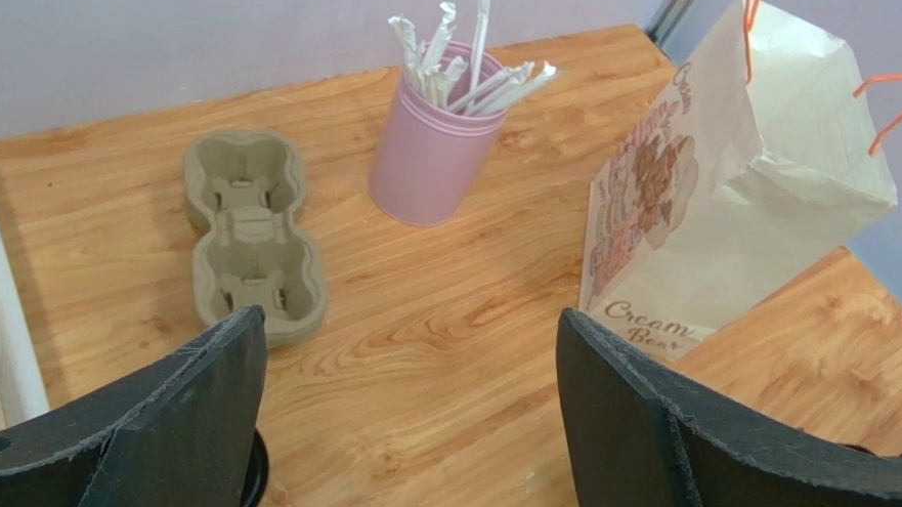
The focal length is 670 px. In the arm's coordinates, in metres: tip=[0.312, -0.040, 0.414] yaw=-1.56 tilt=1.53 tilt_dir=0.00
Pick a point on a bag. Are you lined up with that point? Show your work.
Bag: at (742, 182)
Where the gripper would land if lowered straight down: below the picture
Offset right in the picture ≈ 0.287 m
Offset up in the picture ≈ 0.258 m
Picture right, in the arm's axes = (cos(yaw), sin(yaw)) = (cos(-1.56), sin(-1.56)) = (0.011, -1.000)
Picture up, in the arm's axes = (-sin(yaw), cos(yaw)) = (1.000, 0.011)
Move = offset right × picture right + offset up × picture up = 0.287 × (0.011, -1.000) + 0.258 × (1.000, 0.011) = (0.261, -0.284) m
Target = tip + move = (0.312, -0.040) + (0.261, -0.284) = (0.573, -0.324) m
Distance to move = √(0.261² + (-0.284)²) = 0.386 m
Lined up (within 0.02 m)? 0.386 ≥ 0.02, so no
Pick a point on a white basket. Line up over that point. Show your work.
White basket: at (14, 384)
Where the gripper would land if lowered straight down: below the picture
Offset right in the picture ≈ -0.183 m
Offset up in the picture ≈ 0.103 m
Picture right, in the arm's axes = (cos(yaw), sin(yaw)) = (cos(-1.56), sin(-1.56)) = (0.011, -1.000)
Picture up, in the arm's axes = (-sin(yaw), cos(yaw)) = (1.000, 0.011)
Move = offset right × picture right + offset up × picture up = -0.183 × (0.011, -1.000) + 0.103 × (1.000, 0.011) = (0.101, 0.184) m
Target = tip + move = (0.312, -0.040) + (0.101, 0.184) = (0.413, 0.144) m
Distance to move = √(0.101² + 0.184²) = 0.210 m
Already lined up (within 0.02 m)? 0.210 ≥ 0.02, so no
